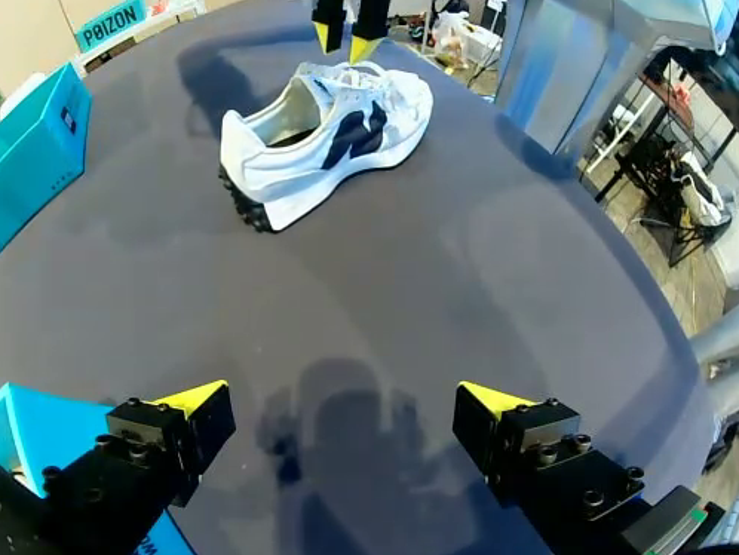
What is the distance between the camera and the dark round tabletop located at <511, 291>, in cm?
About 30.0 centimetres
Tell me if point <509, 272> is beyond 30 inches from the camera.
No
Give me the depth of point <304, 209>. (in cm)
About 31.2 centimetres
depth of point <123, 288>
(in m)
About 0.272 metres
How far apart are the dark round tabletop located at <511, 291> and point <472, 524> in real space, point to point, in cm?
About 23.1 centimetres
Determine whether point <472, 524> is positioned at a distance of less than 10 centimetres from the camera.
No
